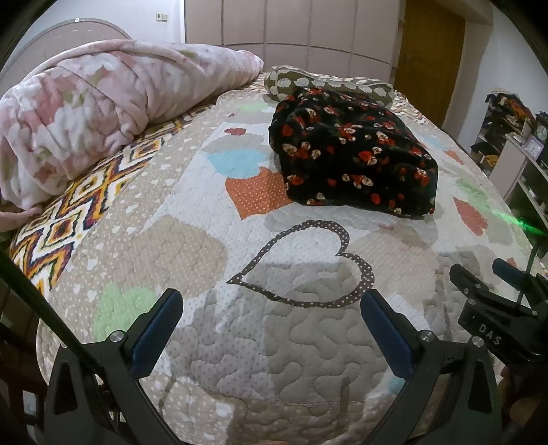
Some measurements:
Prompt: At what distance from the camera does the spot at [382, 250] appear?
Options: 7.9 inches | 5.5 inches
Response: 7.9 inches

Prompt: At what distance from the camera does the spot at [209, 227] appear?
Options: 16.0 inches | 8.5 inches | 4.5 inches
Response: 8.5 inches

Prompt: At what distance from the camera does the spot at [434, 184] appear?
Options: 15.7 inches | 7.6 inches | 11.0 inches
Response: 7.6 inches

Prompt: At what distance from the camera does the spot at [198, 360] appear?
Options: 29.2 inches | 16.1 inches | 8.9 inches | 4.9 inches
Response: 4.9 inches

